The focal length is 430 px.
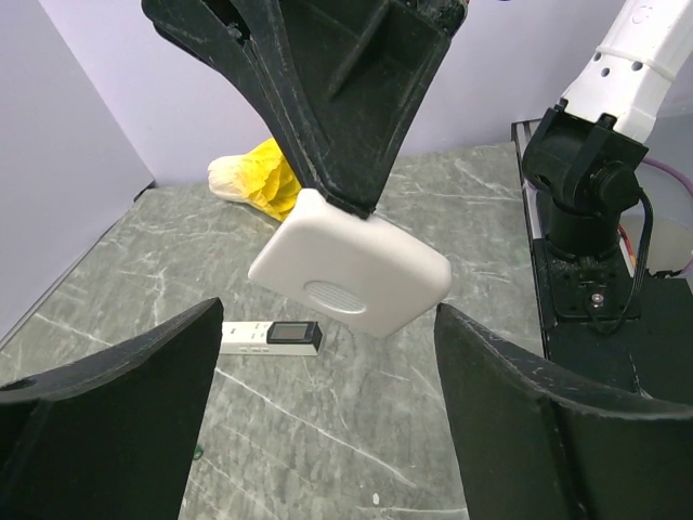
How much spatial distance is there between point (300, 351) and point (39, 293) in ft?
1.66

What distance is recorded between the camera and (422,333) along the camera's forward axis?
0.43 metres

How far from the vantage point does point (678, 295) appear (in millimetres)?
377

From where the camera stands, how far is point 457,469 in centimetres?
32.7

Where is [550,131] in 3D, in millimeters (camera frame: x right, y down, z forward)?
(179, -114, 367)

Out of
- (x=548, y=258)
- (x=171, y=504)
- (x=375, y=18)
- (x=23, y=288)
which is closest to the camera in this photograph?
(x=171, y=504)

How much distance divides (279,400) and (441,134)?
19.46 inches

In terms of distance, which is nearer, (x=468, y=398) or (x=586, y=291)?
(x=468, y=398)

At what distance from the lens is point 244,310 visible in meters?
0.52

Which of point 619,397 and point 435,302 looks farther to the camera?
point 435,302

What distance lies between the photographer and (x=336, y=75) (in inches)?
4.73

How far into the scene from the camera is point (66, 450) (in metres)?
0.07

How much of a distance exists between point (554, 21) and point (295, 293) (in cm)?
61.5

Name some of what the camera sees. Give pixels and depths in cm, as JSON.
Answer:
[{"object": "white-and-black bar", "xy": [271, 338], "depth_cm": 44.3}, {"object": "counter", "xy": [130, 271], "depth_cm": 65.7}]

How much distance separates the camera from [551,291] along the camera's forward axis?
40.9 cm

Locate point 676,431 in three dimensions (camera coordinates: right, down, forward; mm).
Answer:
(35, 18, 44)

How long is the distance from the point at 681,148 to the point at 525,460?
0.61m

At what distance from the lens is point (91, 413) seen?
0.241 feet
